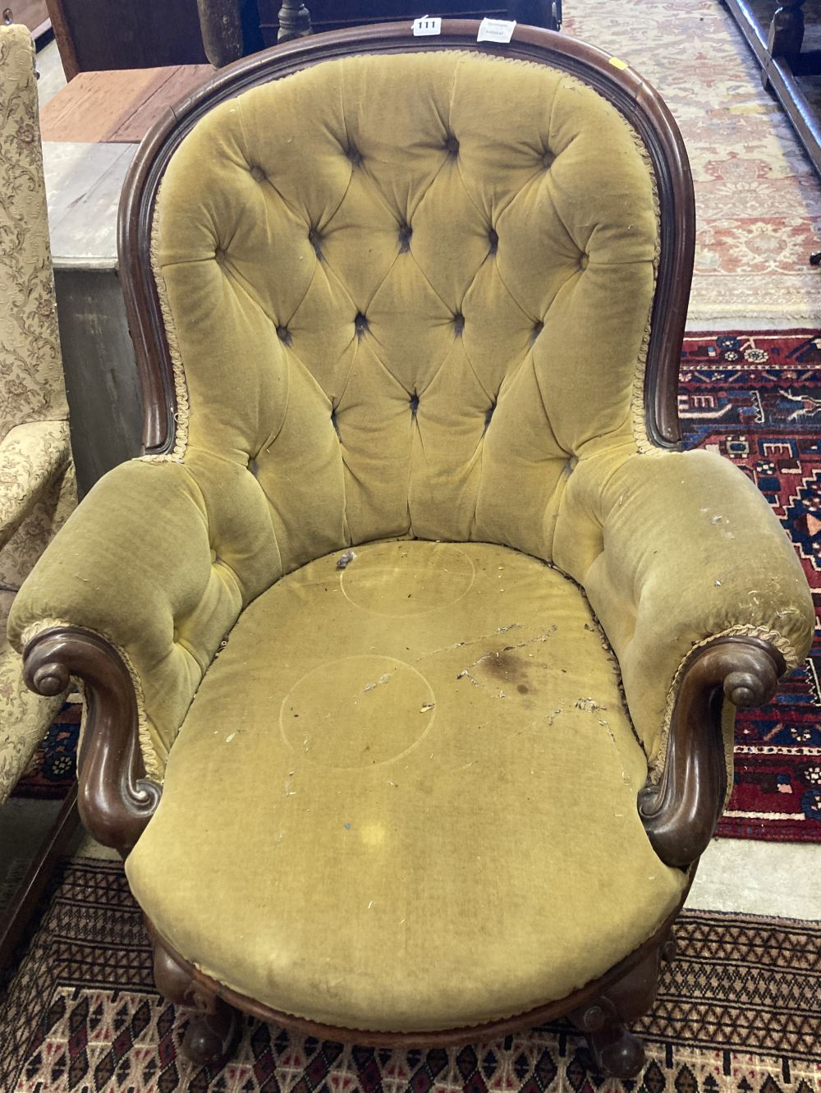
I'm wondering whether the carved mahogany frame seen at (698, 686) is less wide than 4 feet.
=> yep
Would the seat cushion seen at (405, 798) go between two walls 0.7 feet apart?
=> nope
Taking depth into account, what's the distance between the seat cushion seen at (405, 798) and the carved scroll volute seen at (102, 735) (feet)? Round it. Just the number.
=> 1
